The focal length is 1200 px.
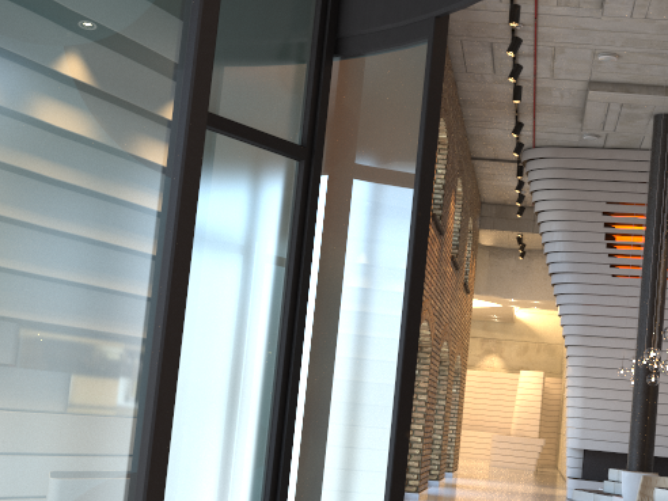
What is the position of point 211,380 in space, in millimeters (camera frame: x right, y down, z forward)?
(-367, 394, 3642)

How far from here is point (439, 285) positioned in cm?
1775

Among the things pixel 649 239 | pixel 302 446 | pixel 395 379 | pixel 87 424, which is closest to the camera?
pixel 87 424

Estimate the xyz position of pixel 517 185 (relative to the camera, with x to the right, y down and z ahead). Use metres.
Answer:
(3.64, -1.29, 23.51)

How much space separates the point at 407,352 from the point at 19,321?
2341 mm

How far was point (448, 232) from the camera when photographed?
18.7m

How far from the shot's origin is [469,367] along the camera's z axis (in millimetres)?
41255

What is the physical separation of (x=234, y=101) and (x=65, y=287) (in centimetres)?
242

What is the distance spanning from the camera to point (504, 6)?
14.3 metres

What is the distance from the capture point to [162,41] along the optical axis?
56.8 inches

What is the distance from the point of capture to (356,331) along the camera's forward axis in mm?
3822

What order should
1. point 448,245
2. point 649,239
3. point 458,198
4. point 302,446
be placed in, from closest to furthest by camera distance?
point 302,446, point 649,239, point 448,245, point 458,198

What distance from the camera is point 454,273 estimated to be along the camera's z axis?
20.5 meters

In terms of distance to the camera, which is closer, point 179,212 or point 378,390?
point 179,212

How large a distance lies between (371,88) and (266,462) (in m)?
1.26

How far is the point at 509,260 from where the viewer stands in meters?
33.6

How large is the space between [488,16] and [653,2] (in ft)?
7.48

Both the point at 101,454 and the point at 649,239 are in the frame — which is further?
the point at 649,239

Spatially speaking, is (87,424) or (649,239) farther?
(649,239)

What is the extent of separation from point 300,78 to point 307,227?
19.3 inches

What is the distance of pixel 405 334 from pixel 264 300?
500 millimetres

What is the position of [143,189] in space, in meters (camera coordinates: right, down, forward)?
(-0.22, -0.07, 1.42)

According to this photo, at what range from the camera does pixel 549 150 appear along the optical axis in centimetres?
2093
